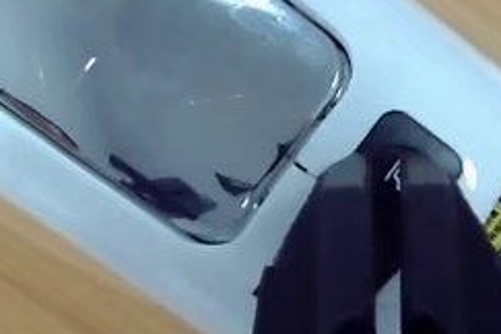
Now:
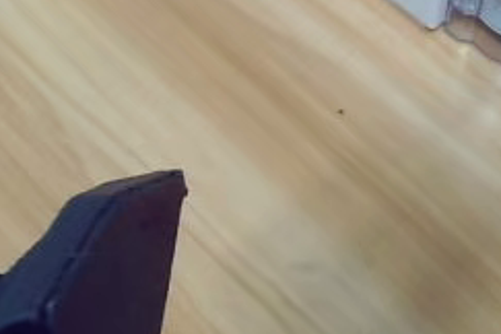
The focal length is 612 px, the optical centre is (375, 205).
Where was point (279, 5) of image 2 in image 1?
hidden
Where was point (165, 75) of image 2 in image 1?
out of view
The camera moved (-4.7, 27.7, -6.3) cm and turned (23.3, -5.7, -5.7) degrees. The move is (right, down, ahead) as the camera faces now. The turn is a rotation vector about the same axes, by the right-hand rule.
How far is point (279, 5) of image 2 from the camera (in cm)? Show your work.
In image 1: hidden, so can't triangulate
Depth by eye ≈ 37.0 cm
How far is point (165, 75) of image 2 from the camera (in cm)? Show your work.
In image 1: out of view, so can't triangulate
Depth by eye ≈ 35.4 cm
